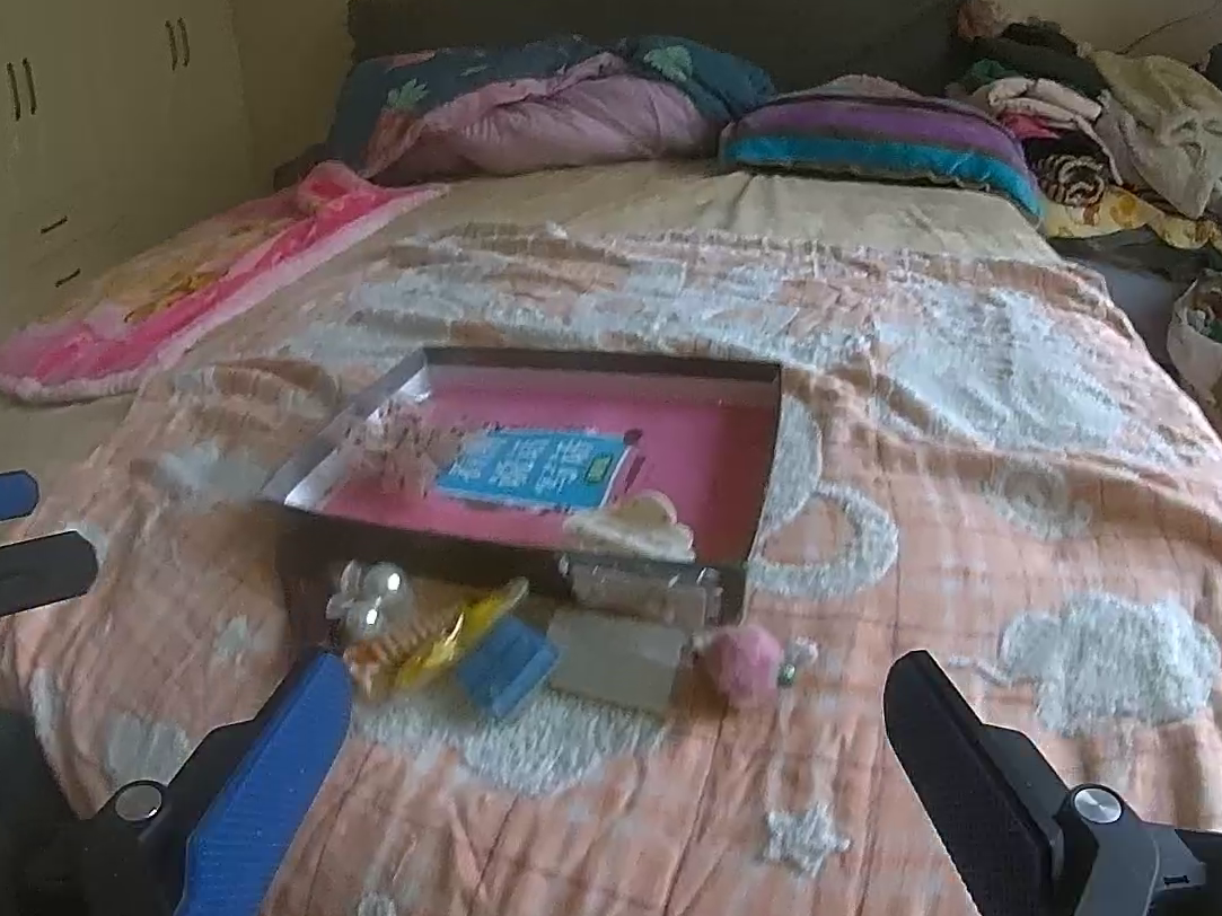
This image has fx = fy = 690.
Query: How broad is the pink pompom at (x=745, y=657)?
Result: 3.5 cm
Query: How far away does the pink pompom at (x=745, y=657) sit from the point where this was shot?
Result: 29.1 cm
